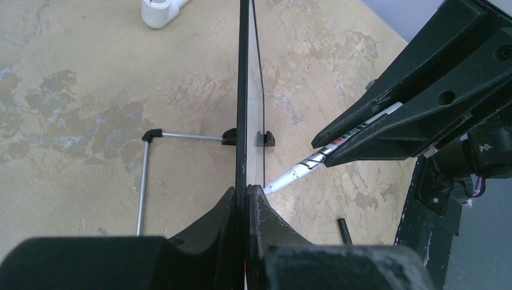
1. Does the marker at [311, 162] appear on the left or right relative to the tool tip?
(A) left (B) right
B
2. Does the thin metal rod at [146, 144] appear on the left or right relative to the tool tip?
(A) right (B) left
B
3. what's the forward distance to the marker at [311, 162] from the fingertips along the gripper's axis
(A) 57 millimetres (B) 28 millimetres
B
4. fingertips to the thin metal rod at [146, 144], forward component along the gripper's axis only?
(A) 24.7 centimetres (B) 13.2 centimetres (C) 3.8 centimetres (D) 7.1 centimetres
B
